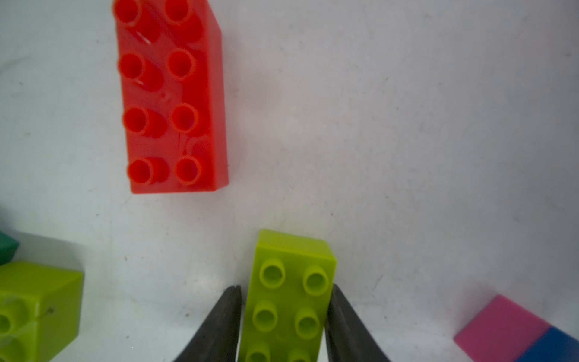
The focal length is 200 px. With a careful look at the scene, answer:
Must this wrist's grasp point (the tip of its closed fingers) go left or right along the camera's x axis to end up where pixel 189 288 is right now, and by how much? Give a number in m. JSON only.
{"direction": "left", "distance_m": 0.045}

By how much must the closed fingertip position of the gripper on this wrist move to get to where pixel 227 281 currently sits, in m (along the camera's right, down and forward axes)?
(-0.026, -0.006, 0.002)

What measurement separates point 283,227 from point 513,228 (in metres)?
0.111

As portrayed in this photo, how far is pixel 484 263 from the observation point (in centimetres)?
9.9

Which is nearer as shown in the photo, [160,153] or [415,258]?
[160,153]

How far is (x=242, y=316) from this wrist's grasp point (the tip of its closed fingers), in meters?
0.022

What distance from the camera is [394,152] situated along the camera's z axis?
3.70 inches

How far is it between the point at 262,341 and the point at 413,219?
0.274ft

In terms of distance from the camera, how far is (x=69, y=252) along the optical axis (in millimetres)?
95

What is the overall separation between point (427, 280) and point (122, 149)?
15.5cm

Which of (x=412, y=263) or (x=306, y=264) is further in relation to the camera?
(x=412, y=263)

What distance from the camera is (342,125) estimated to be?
0.303 ft

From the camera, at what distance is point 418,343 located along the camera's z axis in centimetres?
10.2

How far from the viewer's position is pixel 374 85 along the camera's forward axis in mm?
91

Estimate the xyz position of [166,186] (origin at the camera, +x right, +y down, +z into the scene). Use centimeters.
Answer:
(-4.3, 0.2, 7.5)

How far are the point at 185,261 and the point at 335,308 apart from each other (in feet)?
0.228

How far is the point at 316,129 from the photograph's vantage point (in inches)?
3.64

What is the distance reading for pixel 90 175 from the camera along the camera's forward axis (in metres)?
0.092

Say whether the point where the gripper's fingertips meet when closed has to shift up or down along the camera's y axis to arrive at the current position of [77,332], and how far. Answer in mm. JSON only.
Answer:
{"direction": "down", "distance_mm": 18}

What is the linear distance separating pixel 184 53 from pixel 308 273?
85mm

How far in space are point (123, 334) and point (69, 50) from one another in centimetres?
12.4

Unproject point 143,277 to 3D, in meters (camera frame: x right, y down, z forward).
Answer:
(-0.066, 0.043, 0.097)

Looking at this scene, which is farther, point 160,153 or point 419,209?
point 419,209

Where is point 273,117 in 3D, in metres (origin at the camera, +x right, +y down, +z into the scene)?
(-0.004, -0.027, 0.092)

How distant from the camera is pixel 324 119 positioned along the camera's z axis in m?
0.092
